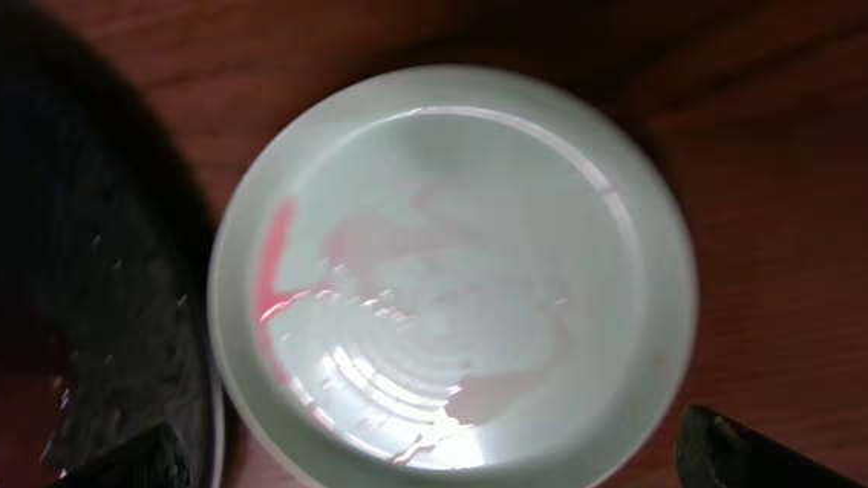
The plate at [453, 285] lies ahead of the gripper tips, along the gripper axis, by 12 cm.
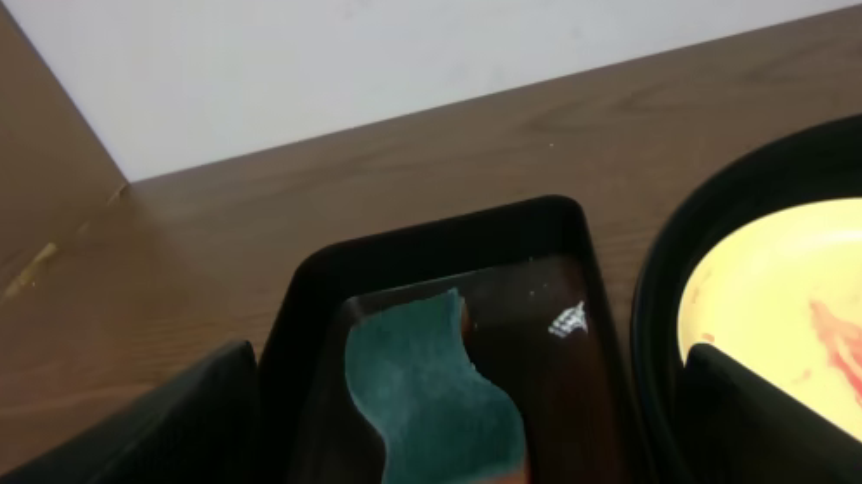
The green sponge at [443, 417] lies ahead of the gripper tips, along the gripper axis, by 11 cm.
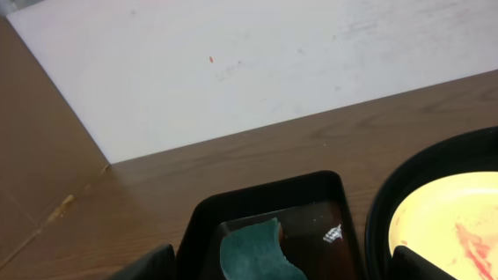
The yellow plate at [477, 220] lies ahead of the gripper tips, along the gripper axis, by 15 cm.
